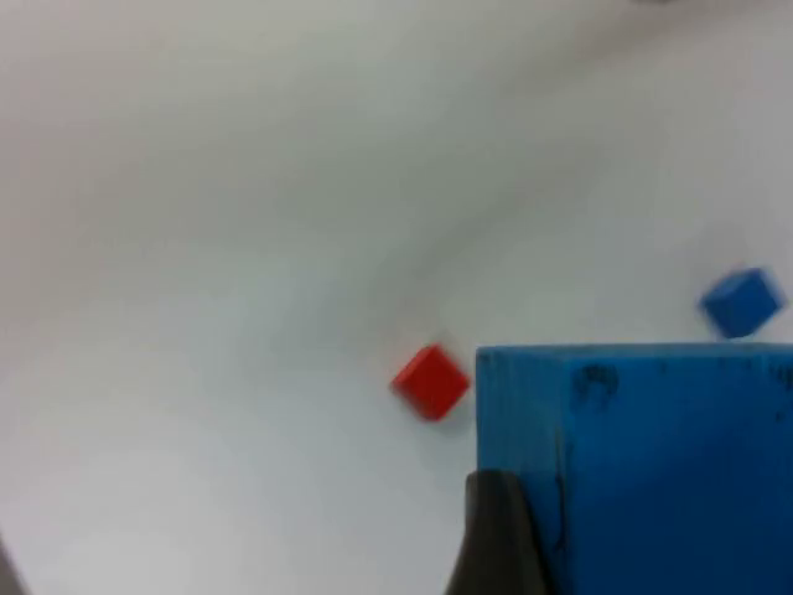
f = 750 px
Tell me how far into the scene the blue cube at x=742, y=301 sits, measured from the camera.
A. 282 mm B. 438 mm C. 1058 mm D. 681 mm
B
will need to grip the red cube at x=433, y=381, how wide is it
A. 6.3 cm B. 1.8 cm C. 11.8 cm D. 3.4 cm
D
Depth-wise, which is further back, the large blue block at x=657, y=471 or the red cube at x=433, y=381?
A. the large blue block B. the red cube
B
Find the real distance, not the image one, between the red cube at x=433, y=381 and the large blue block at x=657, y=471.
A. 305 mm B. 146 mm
A
